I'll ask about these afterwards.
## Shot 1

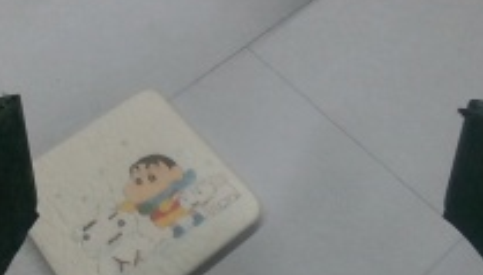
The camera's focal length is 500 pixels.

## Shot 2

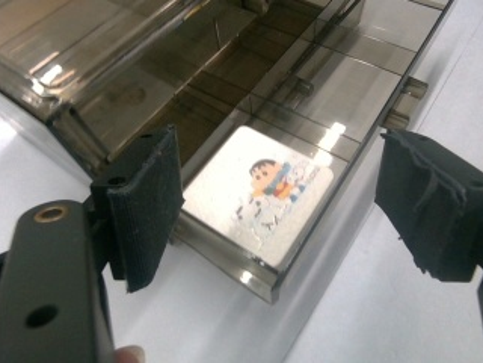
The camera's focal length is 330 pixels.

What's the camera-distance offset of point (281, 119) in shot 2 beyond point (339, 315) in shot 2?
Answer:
0.060 m
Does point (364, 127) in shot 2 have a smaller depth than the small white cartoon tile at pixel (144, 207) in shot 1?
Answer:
No
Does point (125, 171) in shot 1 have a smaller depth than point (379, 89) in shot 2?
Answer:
Yes
